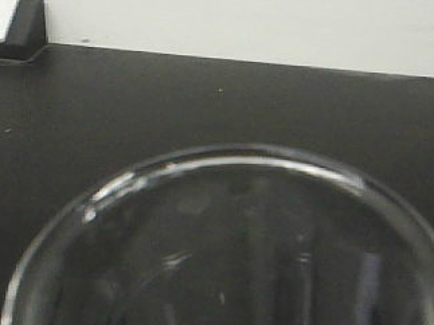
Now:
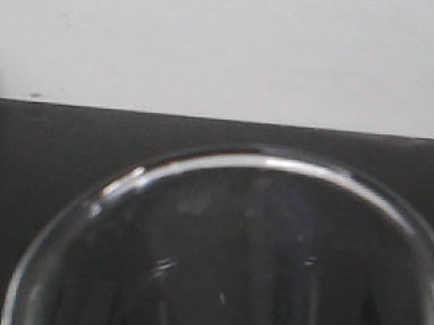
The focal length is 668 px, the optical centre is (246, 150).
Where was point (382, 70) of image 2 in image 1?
[365, 18]
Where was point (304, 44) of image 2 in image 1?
out of view
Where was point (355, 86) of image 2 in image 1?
[344, 32]
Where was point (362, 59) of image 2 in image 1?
[349, 9]
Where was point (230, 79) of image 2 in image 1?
[243, 27]
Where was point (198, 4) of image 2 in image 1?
out of view
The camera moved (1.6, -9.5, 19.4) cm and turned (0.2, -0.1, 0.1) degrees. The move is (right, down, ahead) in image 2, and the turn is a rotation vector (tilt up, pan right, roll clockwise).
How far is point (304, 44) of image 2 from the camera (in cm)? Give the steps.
Same point in image 1: out of view, so can't triangulate
Estimated depth ≈ 77.6 cm
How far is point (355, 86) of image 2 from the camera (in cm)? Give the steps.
Same point in image 1: (344, 32)
Lens distortion: small
With the camera's turn undone = (344, 32) rotated by (-0.2, 0.1, -0.1) degrees = (345, 34)
Parallax in y = 34 - 86 = -52 px
Pixels from centre = 34 - 150 = -116 px
Depth = (focal length · move down - pixels from centre · move ahead) / parallax = (668 · (-9.5) - (-116) · 19.4) / (-52) = (-6346 - (-2250.4)) / (-52) = -4095.6 / (-52) = 78.8 cm
